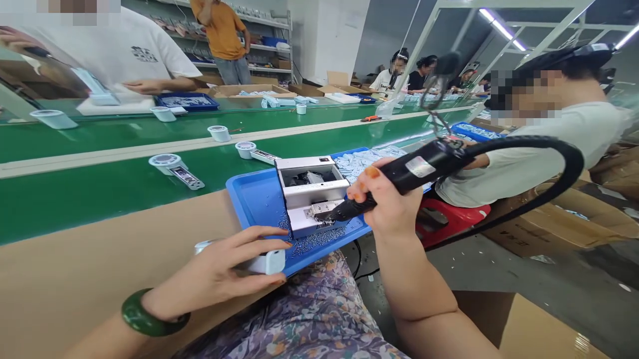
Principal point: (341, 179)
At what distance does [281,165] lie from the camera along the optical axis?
0.31m

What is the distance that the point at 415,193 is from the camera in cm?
17.1

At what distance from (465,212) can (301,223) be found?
104.0cm

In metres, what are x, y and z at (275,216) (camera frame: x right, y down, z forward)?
(-0.156, 0.116, 0.374)

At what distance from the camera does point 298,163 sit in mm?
324

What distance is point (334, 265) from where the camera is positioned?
43.7 cm

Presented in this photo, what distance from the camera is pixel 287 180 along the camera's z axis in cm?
34.4

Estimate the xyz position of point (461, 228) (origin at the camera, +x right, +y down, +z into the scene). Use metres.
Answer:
(0.682, 0.368, 0.894)

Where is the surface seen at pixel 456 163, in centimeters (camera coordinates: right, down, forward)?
(9.0, -1.7, 12.2)

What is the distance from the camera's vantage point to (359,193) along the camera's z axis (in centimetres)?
18.0

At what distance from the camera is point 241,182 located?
42.3 centimetres

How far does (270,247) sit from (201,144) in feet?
1.79

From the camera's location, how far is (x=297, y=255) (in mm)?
311

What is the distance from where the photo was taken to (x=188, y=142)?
0.51 m
